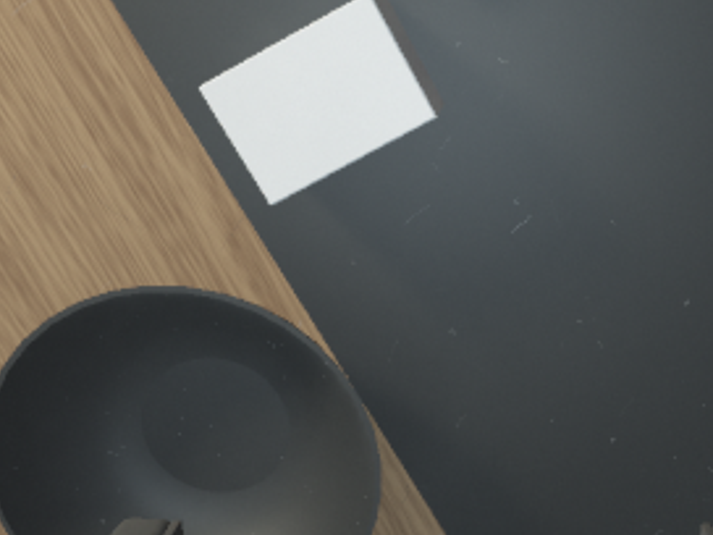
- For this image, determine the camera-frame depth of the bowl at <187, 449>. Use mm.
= 486
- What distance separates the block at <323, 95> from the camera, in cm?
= 37.4
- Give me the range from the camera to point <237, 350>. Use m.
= 0.465
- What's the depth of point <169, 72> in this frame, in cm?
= 43.7
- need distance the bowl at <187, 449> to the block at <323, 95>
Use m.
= 0.212
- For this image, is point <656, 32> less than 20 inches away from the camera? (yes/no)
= yes
